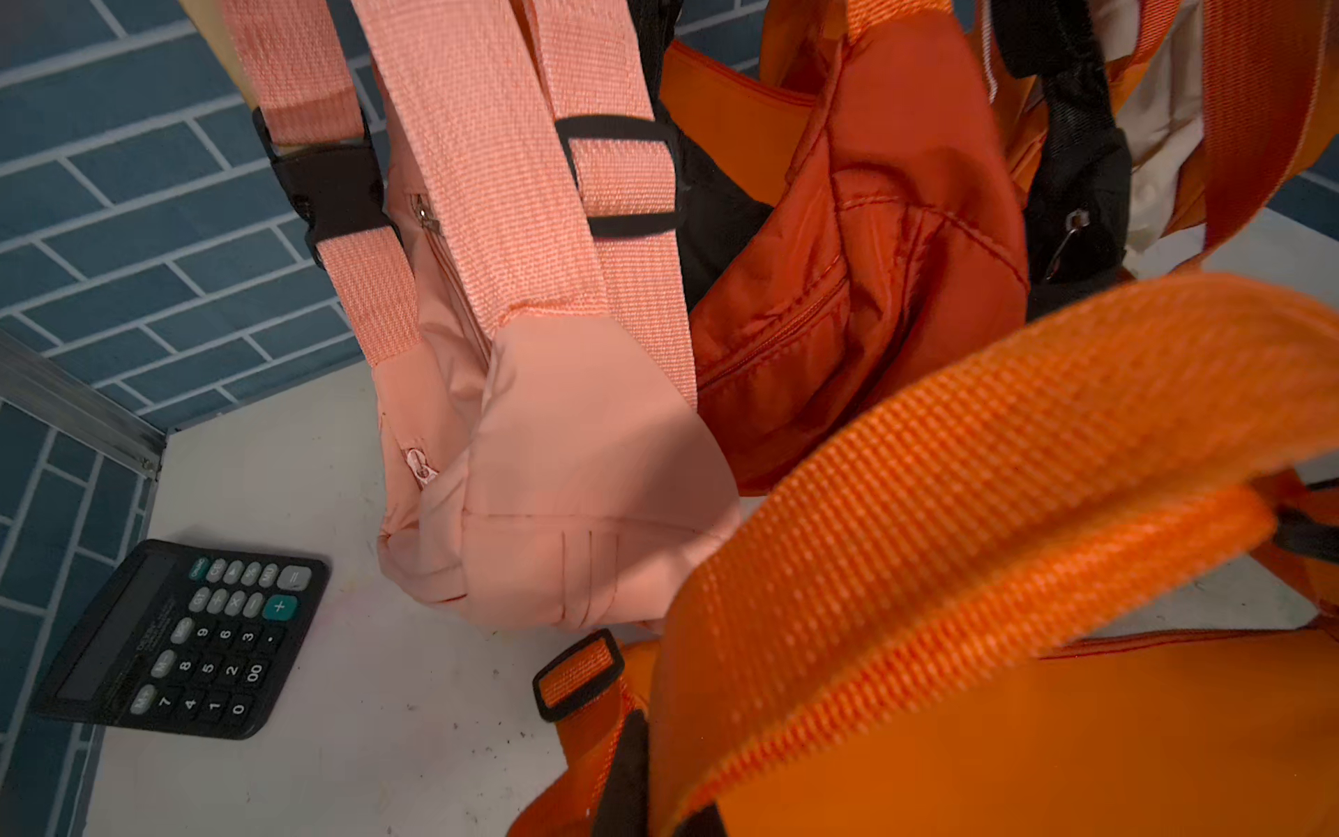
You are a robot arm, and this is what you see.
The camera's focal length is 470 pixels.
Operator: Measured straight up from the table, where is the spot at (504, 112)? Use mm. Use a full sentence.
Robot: Measured up from the table, the spot at (504, 112) is at 276 mm.
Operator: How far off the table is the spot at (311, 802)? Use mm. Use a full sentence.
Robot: The spot at (311, 802) is 0 mm above the table.
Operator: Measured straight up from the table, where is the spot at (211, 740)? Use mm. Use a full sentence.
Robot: The spot at (211, 740) is 0 mm above the table.
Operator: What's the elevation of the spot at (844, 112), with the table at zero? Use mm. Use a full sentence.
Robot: The spot at (844, 112) is 252 mm above the table.
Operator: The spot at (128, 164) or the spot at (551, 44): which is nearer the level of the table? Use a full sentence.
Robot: The one that's lower is the spot at (128, 164).
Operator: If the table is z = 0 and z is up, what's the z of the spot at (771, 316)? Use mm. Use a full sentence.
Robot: The spot at (771, 316) is 200 mm above the table.
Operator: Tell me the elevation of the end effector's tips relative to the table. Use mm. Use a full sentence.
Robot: The fingertips are 221 mm off the table.
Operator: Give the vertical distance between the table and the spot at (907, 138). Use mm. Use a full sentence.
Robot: Measured up from the table, the spot at (907, 138) is at 246 mm.
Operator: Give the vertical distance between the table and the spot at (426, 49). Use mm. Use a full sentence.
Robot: Relative to the table, the height of the spot at (426, 49) is 290 mm.
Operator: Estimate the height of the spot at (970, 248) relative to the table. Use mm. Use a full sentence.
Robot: The spot at (970, 248) is 219 mm above the table.
